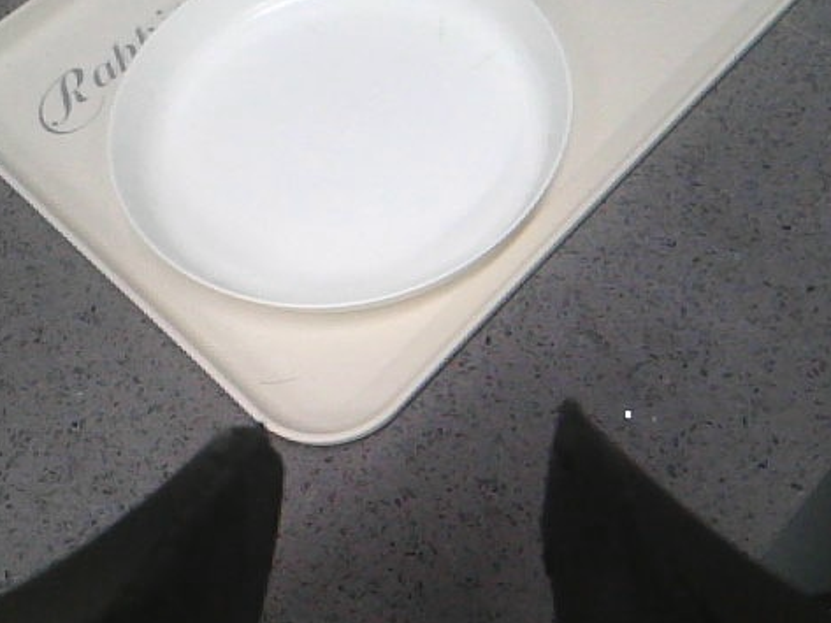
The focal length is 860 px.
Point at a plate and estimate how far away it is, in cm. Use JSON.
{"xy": [338, 127], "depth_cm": 35.9}
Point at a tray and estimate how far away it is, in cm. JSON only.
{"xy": [27, 92], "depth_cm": 38.7}
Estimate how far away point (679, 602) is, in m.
0.080
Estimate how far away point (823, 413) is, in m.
0.285
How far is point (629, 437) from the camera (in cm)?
28.7
